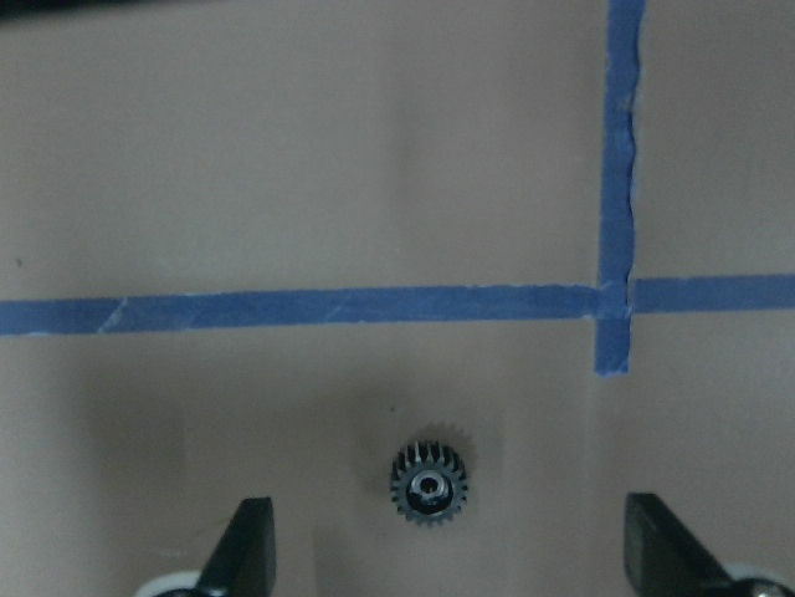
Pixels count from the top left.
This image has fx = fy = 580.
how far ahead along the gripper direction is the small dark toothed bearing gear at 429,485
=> 0.7 cm
